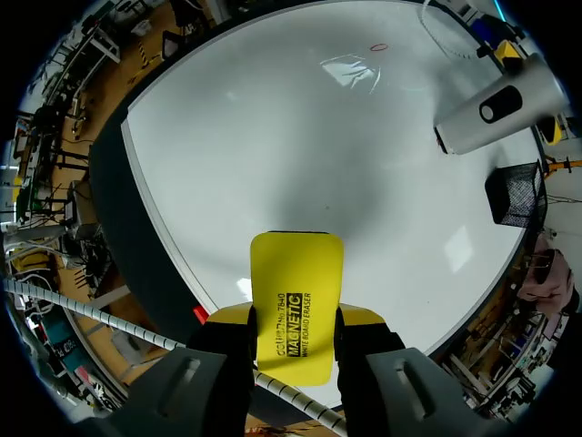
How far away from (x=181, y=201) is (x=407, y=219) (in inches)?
9.69

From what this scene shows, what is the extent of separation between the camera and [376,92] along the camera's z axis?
171 mm

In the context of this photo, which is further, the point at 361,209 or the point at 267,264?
the point at 361,209

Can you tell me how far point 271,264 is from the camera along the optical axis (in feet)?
0.304

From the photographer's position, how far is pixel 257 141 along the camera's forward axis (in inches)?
7.02

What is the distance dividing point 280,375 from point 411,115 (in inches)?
10.99

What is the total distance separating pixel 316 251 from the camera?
0.092 meters

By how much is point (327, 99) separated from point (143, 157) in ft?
0.782

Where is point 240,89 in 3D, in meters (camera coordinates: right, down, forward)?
(-0.063, -0.152, 0.174)

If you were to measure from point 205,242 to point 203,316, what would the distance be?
9.1 cm

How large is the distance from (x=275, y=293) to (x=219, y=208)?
0.123 m

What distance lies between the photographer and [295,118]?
0.578ft

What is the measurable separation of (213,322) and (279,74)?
24.0 centimetres

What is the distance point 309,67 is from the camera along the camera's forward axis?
17.1 cm

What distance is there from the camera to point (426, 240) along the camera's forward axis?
18.1 centimetres

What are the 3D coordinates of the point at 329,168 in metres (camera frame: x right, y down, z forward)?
(0.033, -0.052, 0.179)

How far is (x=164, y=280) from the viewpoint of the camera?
0.624 feet

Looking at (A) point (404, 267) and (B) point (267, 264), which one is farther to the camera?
(A) point (404, 267)

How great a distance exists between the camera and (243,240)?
0.605ft

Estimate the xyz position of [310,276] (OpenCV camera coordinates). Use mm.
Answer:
(7, 26, 91)
